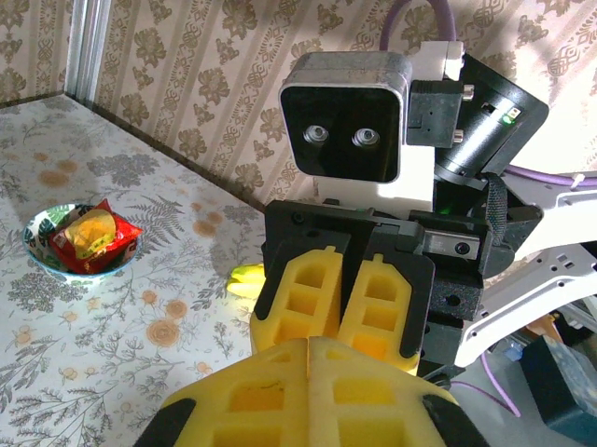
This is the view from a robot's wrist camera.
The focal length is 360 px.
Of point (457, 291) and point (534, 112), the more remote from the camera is point (534, 112).
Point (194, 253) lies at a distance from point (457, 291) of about 19 inches.
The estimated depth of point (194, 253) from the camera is 23 inches.
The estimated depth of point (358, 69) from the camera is 5 inches.
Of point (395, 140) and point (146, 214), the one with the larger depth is point (146, 214).
